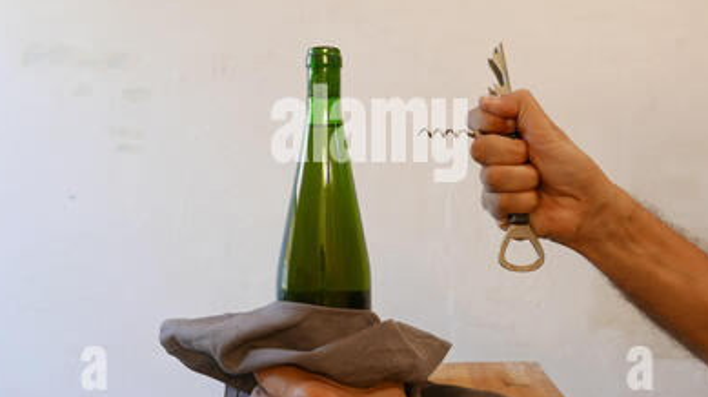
- How much further away from here is the green glass bottle located at (324, 204) than the gray cloth located at (317, 350)? Report lengths in cm. Number only.
= 12
- For this image, is the camera closer to the spot at pixel (677, 254) or not, when compared with the spot at pixel (321, 221)? Answer yes or no.
= no
- Find the depth of the spot at pixel (328, 97). Report lengths in cm. Number only.
= 77
- Need depth of the spot at pixel (337, 274) from the camera. Report lengths in cm. Number only.
= 77
- Give me the direct distance from the gray cloth located at (317, 350) to the green glass bottle located at (324, 204). Report lengths in cm. Number only.
= 16
- Could you tell me how far apart the spot at pixel (677, 254) and the spot at pixel (328, 97) really are? Report lengths in cm. Number only.
= 45
- Tell me how far it is between the spot at pixel (337, 274) and the spot at pixel (321, 221). Report lengths in cm. Number only.
= 5
